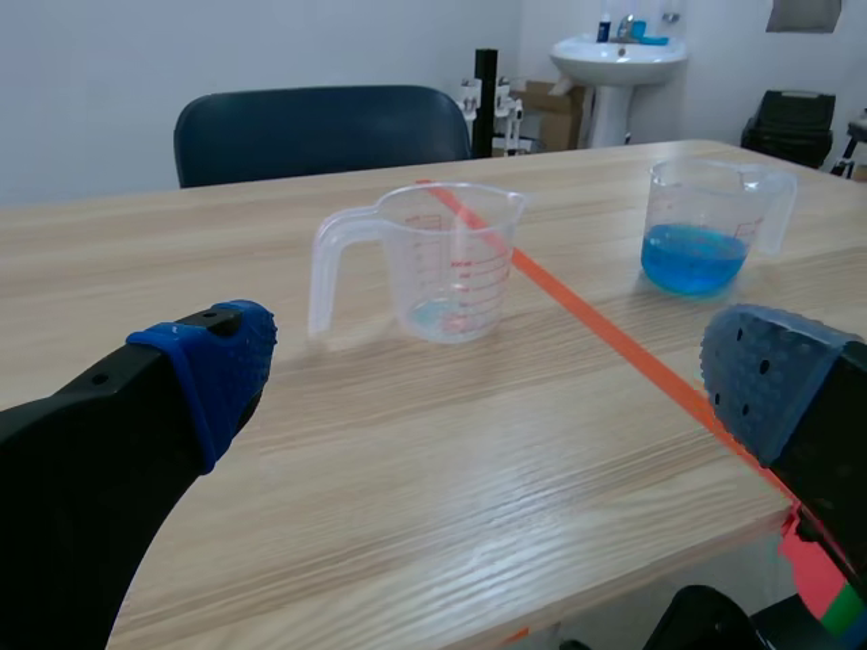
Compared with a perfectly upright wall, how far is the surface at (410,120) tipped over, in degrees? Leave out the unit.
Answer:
16
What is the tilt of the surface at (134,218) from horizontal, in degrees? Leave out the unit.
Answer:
0
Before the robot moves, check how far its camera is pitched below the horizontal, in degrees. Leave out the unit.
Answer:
32
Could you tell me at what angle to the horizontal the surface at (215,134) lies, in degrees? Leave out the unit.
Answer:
63
